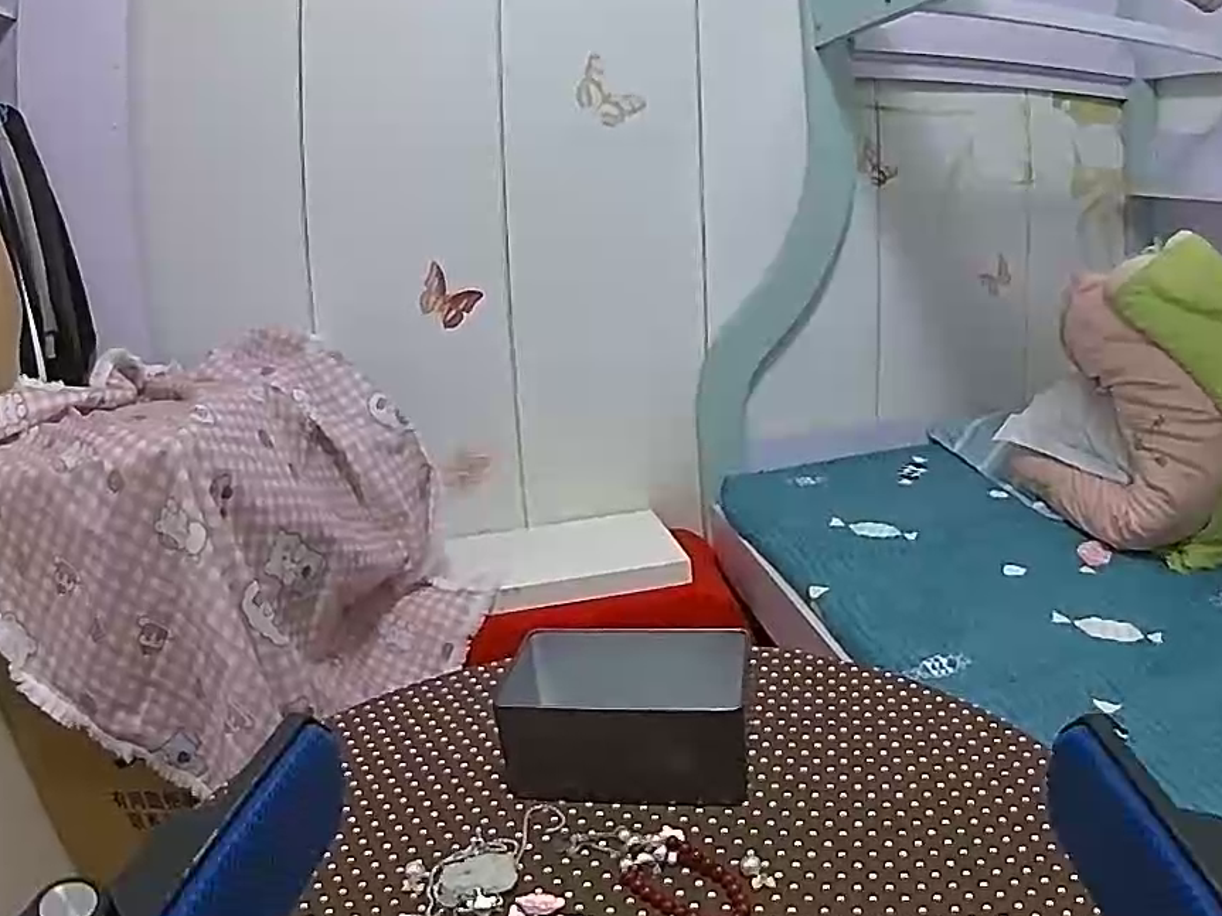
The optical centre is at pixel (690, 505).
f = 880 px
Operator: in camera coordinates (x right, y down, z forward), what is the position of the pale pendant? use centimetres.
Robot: (-11.5, 21.2, 41.8)
